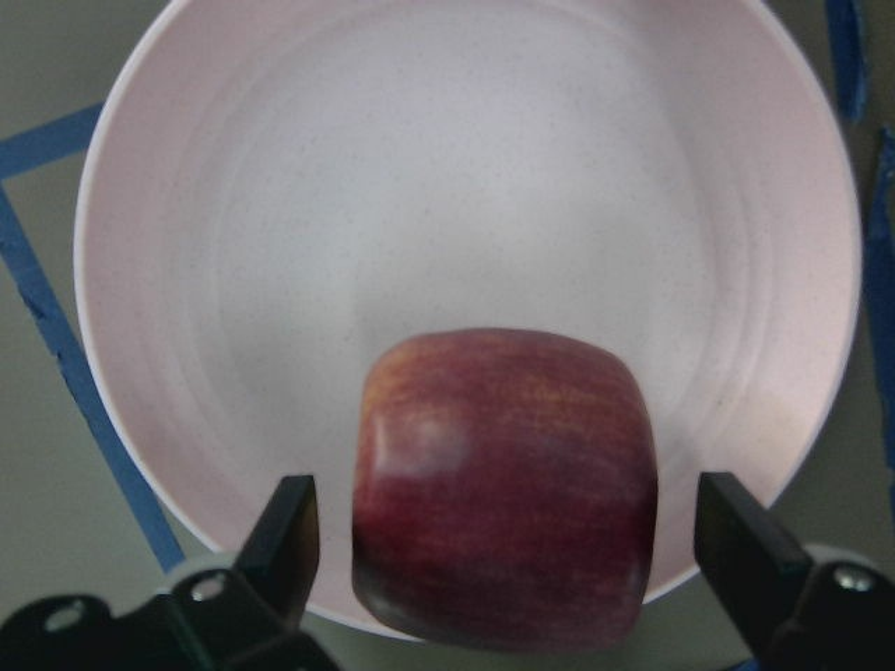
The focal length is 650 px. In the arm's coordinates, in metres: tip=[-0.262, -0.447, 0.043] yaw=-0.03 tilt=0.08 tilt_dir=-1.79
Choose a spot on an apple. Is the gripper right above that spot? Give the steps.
Apple: at (505, 520)
Where the gripper would land: (505, 491)
Gap right in the image ~ -0.001 m
Gap up in the image ~ 0.013 m, ignoring height (the point only appears below the landing spot because of the viewpoint)
Image right, in the arm's axes = (cos(yaw), sin(yaw)) = (cos(-0.03), sin(-0.03)) = (1.000, -0.030)
Image up, in the arm's axes = (-sin(yaw), cos(yaw)) = (0.030, 1.000)
Move = gap right * image right + gap up * image up = -0.001 * (1.000, -0.030) + 0.013 * (0.030, 1.000) = (-0.001, 0.013) m
Target = tip + move = (-0.262, -0.447) + (-0.001, 0.013) = (-0.263, -0.434) m
Distance to move = sqrt((-0.001)**2 + 0.013**2) = 0.013 m
Lined up (within 0.02 m)? 0.013 < 0.02, so yes
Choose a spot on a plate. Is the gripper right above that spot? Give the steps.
Plate: at (327, 181)
Where the gripper would land: (505, 491)
Gap right in the image ~ -0.046 m
Gap up in the image ~ 0.073 m
Image right, in the arm's axes = (cos(yaw), sin(yaw)) = (cos(-0.03), sin(-0.03)) = (1.000, -0.030)
Image up, in the arm's axes = (-sin(yaw), cos(yaw)) = (0.030, 1.000)
Move = gap right * image right + gap up * image up = -0.046 * (1.000, -0.030) + 0.073 * (0.030, 1.000) = (-0.044, 0.074) m
Target = tip + move = (-0.262, -0.447) + (-0.044, 0.074) = (-0.306, -0.373) m
Distance to move = sqrt((-0.044)**2 + 0.074**2) = 0.086 m
Lined up (within 0.02 m)? 0.086 >= 0.02, so no
